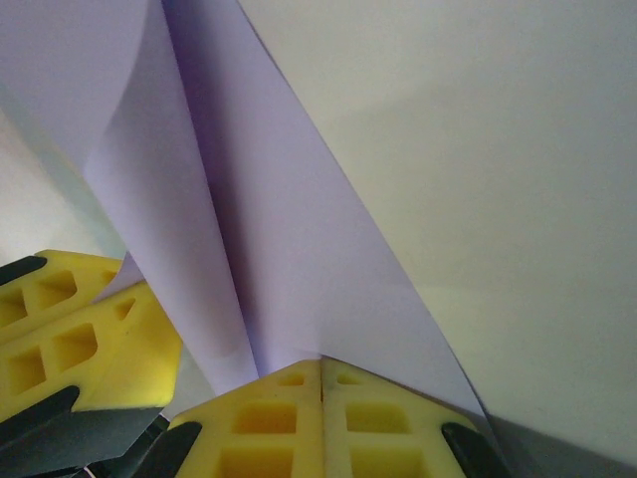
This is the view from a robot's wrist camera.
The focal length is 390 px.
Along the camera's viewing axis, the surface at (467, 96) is 3.9 cm out.
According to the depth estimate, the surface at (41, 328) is 10.2 cm from the camera.
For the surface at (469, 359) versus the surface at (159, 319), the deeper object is the surface at (159, 319).
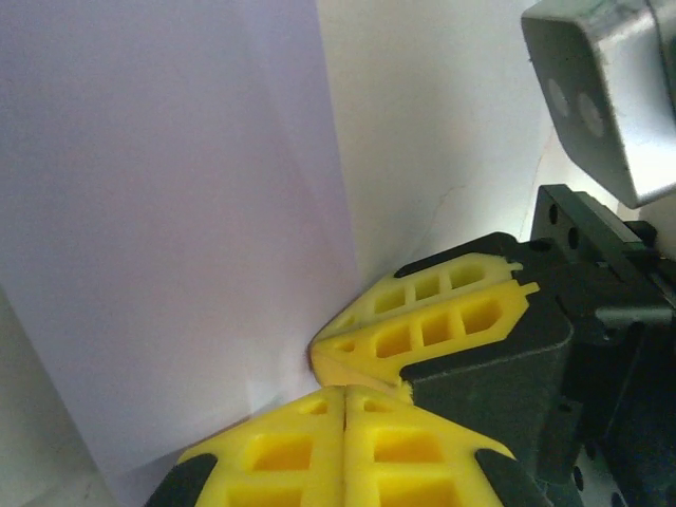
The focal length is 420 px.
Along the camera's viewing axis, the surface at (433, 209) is 17.0 cm out.
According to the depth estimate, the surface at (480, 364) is 9.1 cm from the camera.
